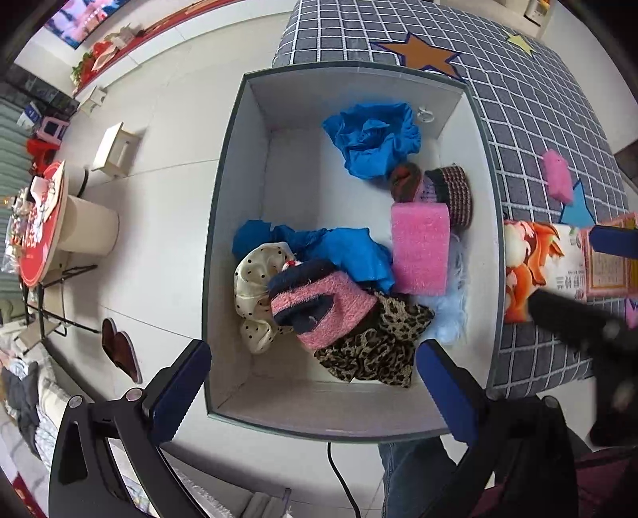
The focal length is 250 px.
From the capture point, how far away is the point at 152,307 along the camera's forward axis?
0.897 m

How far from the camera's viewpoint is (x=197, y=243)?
0.880 m

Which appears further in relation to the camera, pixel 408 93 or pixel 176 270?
pixel 176 270

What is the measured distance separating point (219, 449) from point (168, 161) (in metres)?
1.367

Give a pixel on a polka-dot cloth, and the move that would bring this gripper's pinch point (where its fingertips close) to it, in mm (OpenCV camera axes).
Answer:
(255,279), offset (-40, -30, 37)

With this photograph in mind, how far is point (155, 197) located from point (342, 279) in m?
1.138

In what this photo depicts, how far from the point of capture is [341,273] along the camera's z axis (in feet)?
0.565

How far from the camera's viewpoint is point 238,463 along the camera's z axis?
813mm

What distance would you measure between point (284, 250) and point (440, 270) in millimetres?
119

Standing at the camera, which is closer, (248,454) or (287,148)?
(287,148)

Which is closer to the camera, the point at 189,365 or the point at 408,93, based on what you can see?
the point at 189,365

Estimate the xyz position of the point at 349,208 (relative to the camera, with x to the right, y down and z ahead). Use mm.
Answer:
(36, -63, 237)

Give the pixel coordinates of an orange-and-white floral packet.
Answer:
(534, 262)

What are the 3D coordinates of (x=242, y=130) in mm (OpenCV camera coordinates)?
(-59, -119, 175)

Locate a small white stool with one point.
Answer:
(115, 149)

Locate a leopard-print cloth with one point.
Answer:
(375, 344)

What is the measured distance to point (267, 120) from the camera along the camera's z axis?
0.229 m

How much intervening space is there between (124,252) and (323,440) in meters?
1.270

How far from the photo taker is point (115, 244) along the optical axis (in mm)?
972

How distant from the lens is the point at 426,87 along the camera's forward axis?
0.517 feet

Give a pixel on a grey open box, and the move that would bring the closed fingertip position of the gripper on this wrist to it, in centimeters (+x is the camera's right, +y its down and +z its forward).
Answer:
(235, 167), offset (-6.1, -11.7, 4.4)

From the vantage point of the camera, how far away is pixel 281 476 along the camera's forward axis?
0.788 metres

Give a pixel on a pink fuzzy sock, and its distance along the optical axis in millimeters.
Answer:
(319, 309), 160 millimeters
